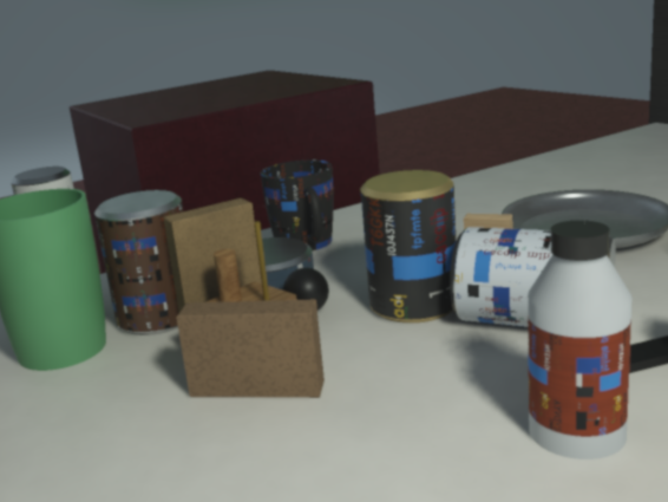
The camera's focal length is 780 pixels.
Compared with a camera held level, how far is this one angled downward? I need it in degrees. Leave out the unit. 20
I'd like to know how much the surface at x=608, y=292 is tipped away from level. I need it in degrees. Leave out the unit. 61
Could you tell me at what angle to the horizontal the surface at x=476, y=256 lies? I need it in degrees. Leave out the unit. 47
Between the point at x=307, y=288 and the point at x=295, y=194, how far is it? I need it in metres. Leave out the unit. 0.17
